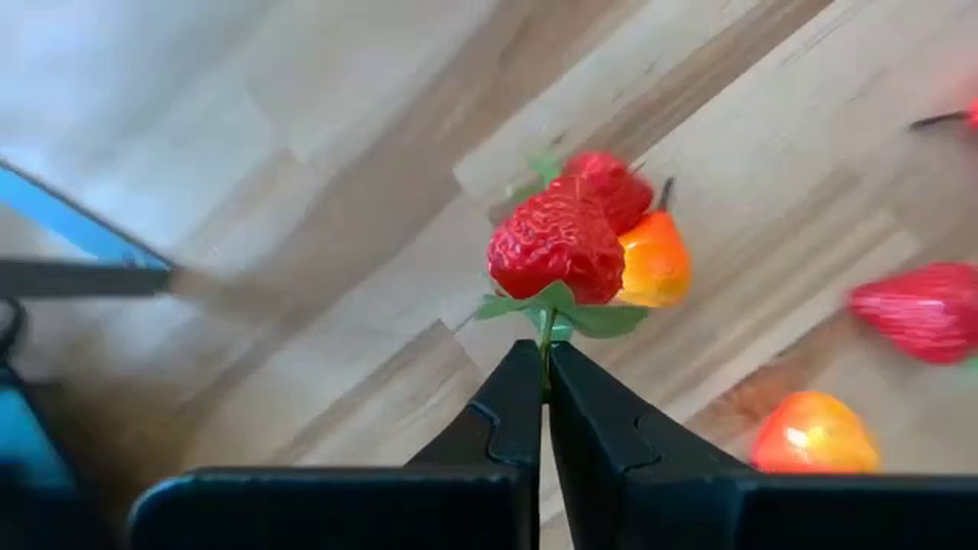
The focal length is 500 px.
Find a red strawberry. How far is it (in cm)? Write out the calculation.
Location: (919, 304)
Edges: (913, 271), (913, 356)
Apparent span = 356 - 271 = 85 px
Actual span ≈ 2.7 cm
Depth = focal length · actual span / apparent span = 500 · 2.7 / 85 = 15.9 cm
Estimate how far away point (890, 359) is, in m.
0.173
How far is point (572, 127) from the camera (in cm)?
19.2
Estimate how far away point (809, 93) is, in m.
0.179
